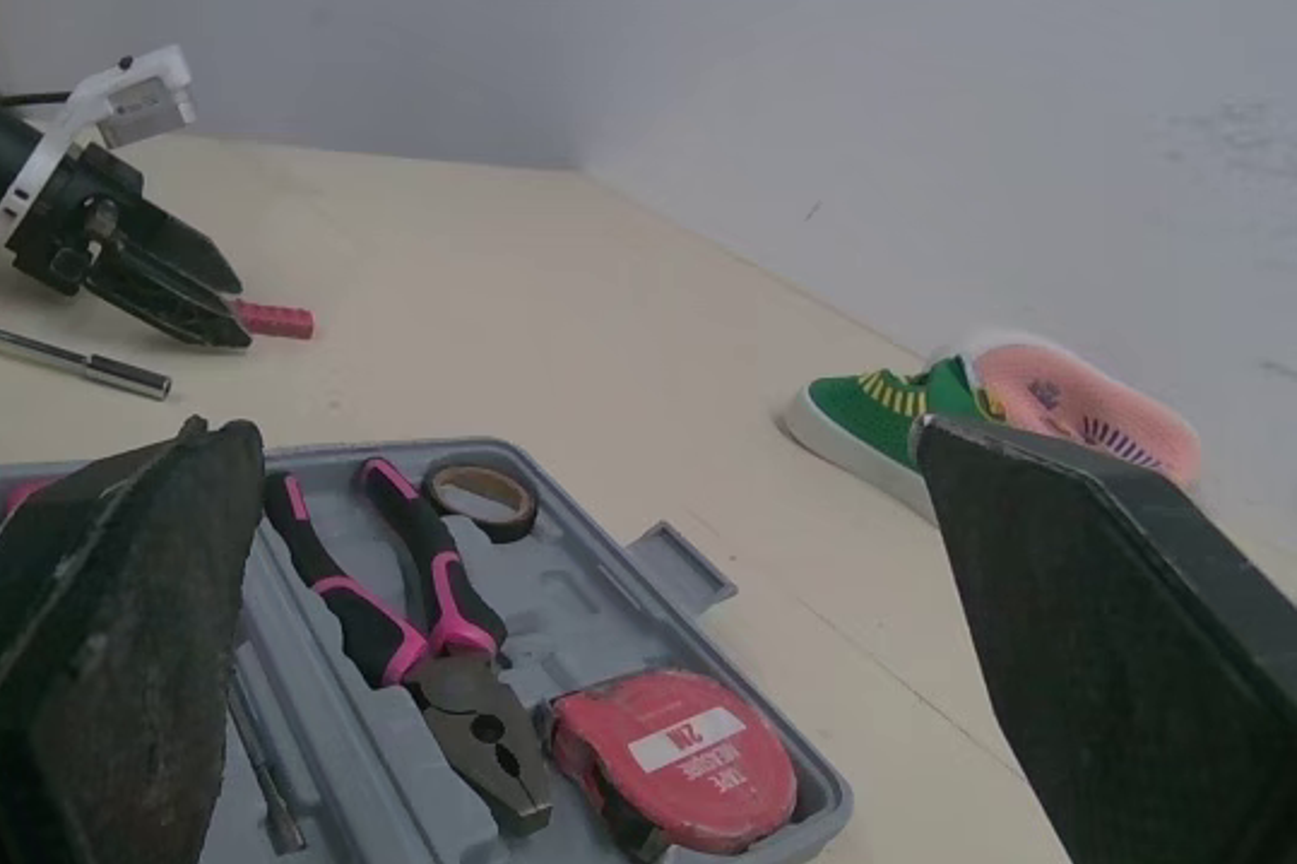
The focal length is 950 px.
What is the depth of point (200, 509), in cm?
7.9
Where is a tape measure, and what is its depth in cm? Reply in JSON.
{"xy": [667, 754], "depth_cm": 24.6}
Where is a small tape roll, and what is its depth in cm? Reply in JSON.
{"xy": [475, 492], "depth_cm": 36.2}
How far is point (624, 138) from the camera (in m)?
0.927
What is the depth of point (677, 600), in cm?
31.2
